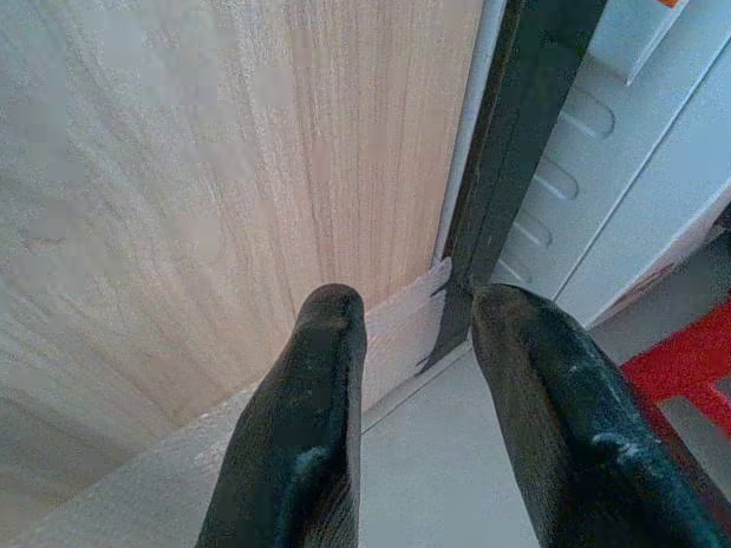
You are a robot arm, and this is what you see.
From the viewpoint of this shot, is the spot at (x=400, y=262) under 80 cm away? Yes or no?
Yes
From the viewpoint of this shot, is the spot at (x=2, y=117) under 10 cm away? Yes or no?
No
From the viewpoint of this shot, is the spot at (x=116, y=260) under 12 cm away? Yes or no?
No
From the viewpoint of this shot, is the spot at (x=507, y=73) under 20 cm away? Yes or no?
No
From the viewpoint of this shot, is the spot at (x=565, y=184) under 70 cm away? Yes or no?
Yes
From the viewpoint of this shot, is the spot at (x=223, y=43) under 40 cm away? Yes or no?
Yes
